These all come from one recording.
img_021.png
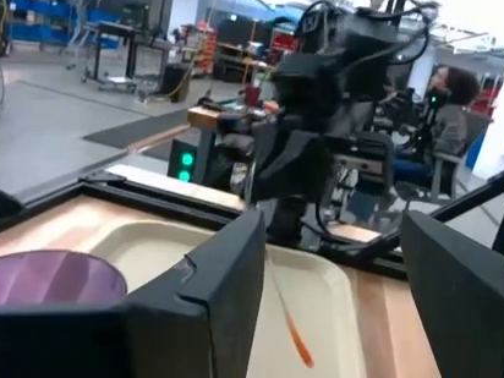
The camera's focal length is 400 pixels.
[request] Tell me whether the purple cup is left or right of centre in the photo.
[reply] Left.
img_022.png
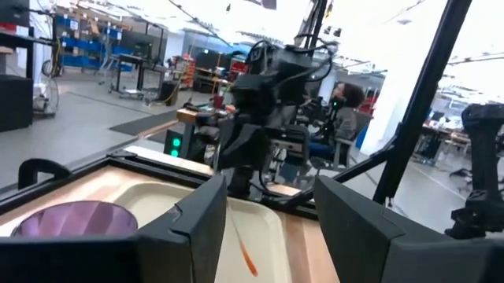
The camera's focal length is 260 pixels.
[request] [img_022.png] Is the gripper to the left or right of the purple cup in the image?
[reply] Right.
